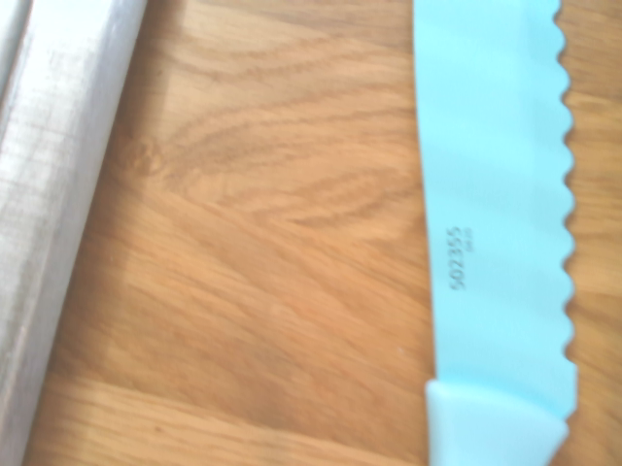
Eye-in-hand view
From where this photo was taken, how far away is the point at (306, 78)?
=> 6.1 in
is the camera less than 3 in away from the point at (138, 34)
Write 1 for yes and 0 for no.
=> 0
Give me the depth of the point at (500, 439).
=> 5.5 in
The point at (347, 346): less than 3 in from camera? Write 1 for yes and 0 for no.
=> 0
